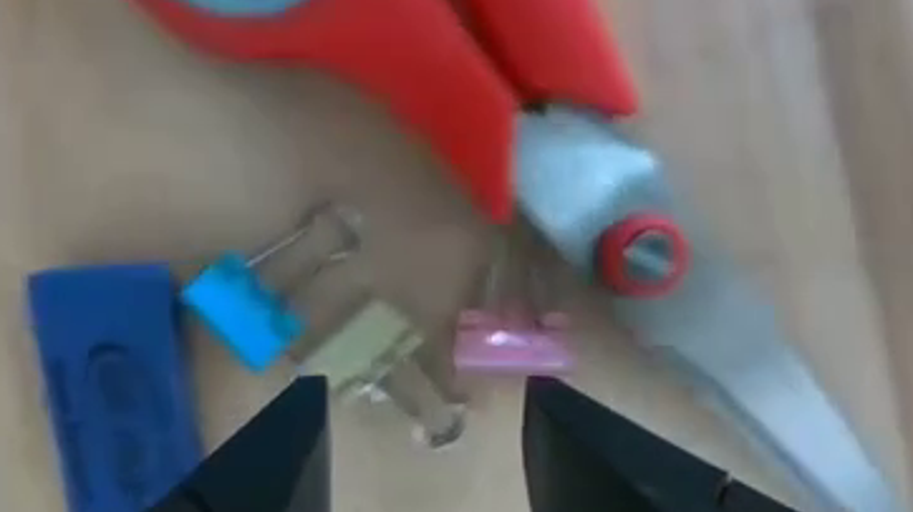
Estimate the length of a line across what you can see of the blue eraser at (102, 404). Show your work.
Physical span ≈ 2.1 cm
Edges: (48, 412), (193, 391)
Span in pixels = √((193 - 48)² + (412 - 391)²) = 147 px
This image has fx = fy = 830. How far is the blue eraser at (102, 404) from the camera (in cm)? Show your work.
Depth = focal length × physical span / span in pixels = 830 × 2.1 / 147 = 11.9 cm
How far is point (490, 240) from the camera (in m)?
0.110
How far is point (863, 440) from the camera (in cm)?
11.4
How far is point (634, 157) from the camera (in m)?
0.102
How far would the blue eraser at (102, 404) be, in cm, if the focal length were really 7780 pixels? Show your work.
Depth = focal length × physical span / span in pixels = 7780 × 2.1 / 147 = 111.1 cm
